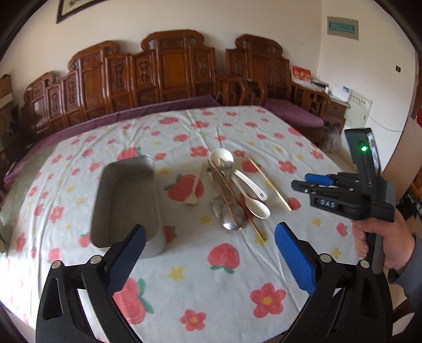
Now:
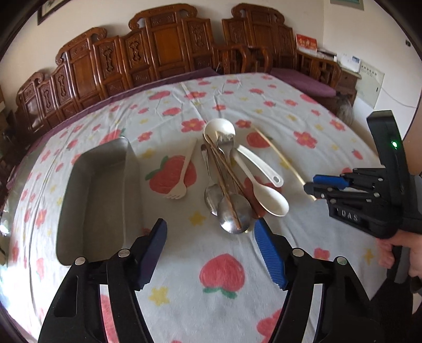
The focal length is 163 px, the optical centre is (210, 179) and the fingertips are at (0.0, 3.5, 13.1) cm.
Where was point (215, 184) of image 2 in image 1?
[218, 196]
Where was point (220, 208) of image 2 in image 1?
[222, 213]
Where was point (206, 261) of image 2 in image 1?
[212, 248]
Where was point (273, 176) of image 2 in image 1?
[260, 193]
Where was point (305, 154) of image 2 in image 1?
[286, 178]
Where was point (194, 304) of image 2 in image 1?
[203, 278]
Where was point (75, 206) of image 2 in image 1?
[103, 206]
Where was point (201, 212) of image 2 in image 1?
[208, 215]
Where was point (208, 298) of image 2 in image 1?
[214, 273]
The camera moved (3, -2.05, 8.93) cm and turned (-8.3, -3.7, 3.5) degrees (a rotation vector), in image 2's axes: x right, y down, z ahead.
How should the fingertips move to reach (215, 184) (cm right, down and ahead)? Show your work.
Same point in image 1: (218, 196)
Lens distortion: small
With the camera's turn undone = (218, 196) rotated by (8.3, 3.7, -3.5) degrees = (229, 172)
Disparity in x = 229 - 215 = 14 px
Pixels from centre = 229 - 210 = 19 px
Depth = (focal length × move right - pixels from centre × move ahead) / disparity = (163 × 3 - 19 × 8.93) / 14 = (489 - 169.67) / 14 = 319.33 / 14 = 22.8 cm
Right of the camera = (x - centre x) × depth / focal length = (215 - 210) × 22.8 / 163 = 0.7 cm
Down from the camera = (y - centre y) × depth / focal length = (184 - 179) × 22.8 / 163 = 0.7 cm
From the fingertips = (right, down, depth) - fingertips = (0.7, 0.7, 22.8) - (0.0, 3.5, 13.1) = (0.7, -2.8, 9.7) cm
Between the fingers? no
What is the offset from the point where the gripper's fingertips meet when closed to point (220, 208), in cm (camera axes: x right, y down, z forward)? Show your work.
Same point in image 1: (222, 213)
Lens distortion: small
With the camera's turn undone = (222, 213) rotated by (8.3, 3.7, -3.5) degrees = (234, 188)
Disparity in y = 188 - 208 = -20 px
Pixels from centre = 188 - 179 = 9 px
Depth = (focal length × move down - pixels from centre × move ahead) / disparity = (163 × (-2.05) - 9 × 8.93) / (-20) = (-334.15 - 80.37) / (-20) = -414.52 / (-20) = 20.7 cm
Right of the camera = (x - centre x) × depth / focal length = (220 - 210) × 20.7 / 163 = 1.3 cm
Down from the camera = (y - centre y) × depth / focal length = (208 - 179) × 20.7 / 163 = 3.7 cm
From the fingertips = (right, down, depth) - fingertips = (1.3, 3.7, 20.7) - (0.0, 3.5, 13.1) = (1.3, 0.2, 7.6) cm
Between the fingers? no
